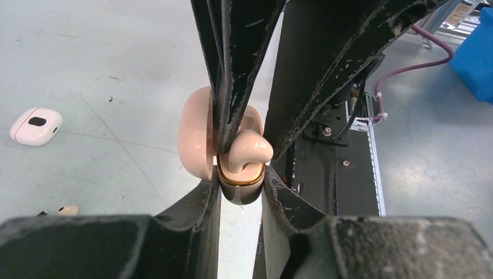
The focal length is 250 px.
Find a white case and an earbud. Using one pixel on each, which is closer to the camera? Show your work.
White case: at (36, 126), depth ≈ 30.7 cm
Earbud: at (250, 150), depth ≈ 10.7 cm
Comparison: 10.7 < 30.7
Answer: earbud
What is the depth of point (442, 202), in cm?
35.1
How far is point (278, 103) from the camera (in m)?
0.11
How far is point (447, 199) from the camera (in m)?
0.35
